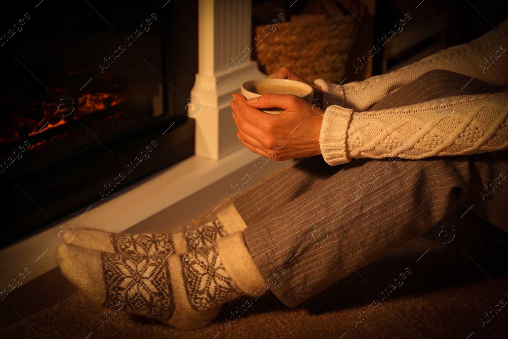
Measured across, the knitted wool sock @ (164, 280) comes to 98 millimetres.
The knitted wool sock @ (164, 280) sits 1021 millimetres from the camera.
